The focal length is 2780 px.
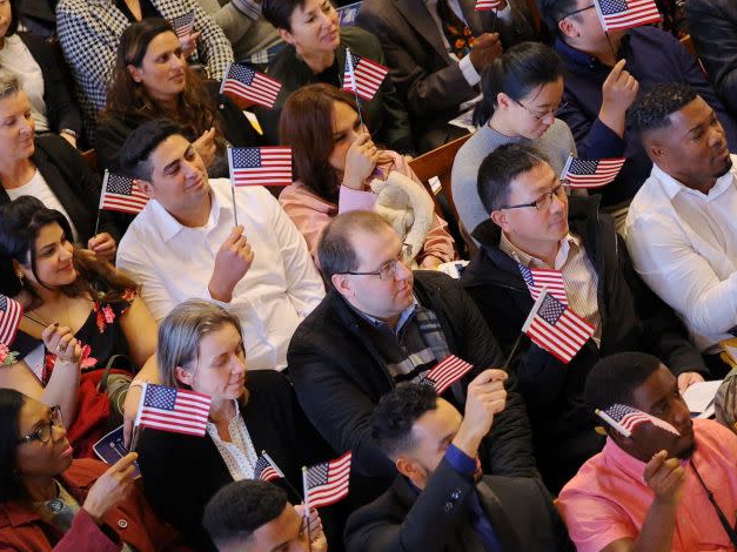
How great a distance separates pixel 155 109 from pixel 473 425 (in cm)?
425

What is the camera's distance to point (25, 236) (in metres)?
8.52

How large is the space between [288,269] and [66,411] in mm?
1272

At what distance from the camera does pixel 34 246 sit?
8523mm

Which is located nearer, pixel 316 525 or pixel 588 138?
pixel 316 525

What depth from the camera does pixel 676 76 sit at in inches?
404

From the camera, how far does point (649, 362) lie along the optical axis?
21.1 ft

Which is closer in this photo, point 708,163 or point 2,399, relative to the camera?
point 2,399

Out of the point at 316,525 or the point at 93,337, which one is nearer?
the point at 316,525

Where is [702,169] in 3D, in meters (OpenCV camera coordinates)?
(1.01, -0.32, 8.45)

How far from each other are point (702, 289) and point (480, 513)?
7.33 feet

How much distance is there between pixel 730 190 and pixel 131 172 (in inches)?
77.6

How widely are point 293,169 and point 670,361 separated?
72.3 inches

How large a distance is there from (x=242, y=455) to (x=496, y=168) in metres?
1.31

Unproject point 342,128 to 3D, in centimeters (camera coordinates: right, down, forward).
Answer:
(-9, -50, 934)

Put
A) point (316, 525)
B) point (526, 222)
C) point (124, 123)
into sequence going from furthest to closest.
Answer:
point (124, 123)
point (526, 222)
point (316, 525)

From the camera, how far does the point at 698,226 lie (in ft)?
27.7

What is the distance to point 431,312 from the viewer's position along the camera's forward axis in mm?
7818

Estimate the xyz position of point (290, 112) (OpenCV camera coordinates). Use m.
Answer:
(-0.26, -0.55, 9.38)

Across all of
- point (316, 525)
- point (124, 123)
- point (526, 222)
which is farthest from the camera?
point (124, 123)

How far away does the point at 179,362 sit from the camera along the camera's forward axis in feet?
25.0

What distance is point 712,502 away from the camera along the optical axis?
637 centimetres

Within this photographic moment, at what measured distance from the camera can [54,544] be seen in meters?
7.09
